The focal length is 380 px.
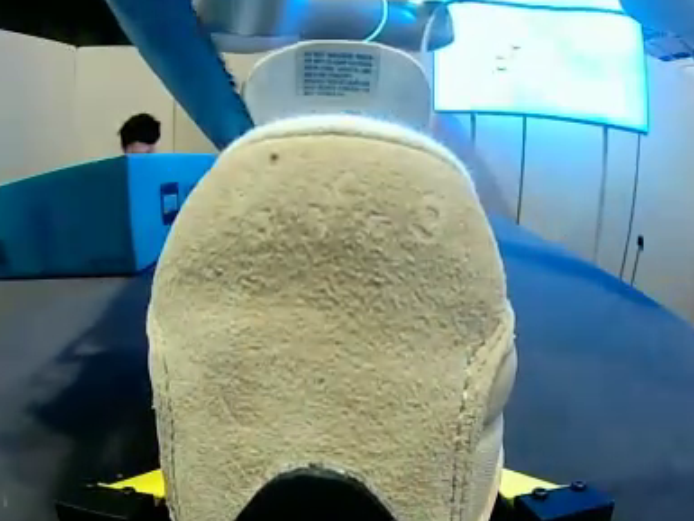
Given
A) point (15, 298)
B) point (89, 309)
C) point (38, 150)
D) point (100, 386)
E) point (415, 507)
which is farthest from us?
point (38, 150)

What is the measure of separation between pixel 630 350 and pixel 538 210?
2004 mm

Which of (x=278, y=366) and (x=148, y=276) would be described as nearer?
(x=278, y=366)

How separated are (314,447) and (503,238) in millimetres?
676

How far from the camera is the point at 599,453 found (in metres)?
0.137

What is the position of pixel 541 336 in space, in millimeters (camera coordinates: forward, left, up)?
(266, -152, -54)

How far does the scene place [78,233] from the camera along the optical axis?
382mm

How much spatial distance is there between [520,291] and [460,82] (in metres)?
1.657

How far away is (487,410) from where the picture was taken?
2.64 inches

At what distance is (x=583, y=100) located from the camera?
130.8cm

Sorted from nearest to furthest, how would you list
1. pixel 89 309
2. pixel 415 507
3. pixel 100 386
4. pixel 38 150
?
pixel 415 507 → pixel 100 386 → pixel 89 309 → pixel 38 150

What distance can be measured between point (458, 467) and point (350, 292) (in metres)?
0.039

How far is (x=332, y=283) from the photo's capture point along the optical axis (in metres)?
0.064

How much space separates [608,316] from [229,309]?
1.237ft

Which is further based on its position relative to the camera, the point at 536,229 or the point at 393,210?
the point at 536,229

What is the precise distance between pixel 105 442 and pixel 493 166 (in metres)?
2.197

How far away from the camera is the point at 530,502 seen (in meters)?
0.070

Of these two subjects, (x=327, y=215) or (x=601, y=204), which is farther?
(x=601, y=204)

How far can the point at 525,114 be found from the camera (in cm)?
152.6

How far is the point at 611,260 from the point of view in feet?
6.596

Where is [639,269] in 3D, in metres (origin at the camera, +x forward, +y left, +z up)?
(1.921, -1.863, 0.029)

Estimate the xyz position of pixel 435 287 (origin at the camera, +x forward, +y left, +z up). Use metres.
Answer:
(0.065, -0.015, -0.004)

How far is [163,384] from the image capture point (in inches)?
2.66
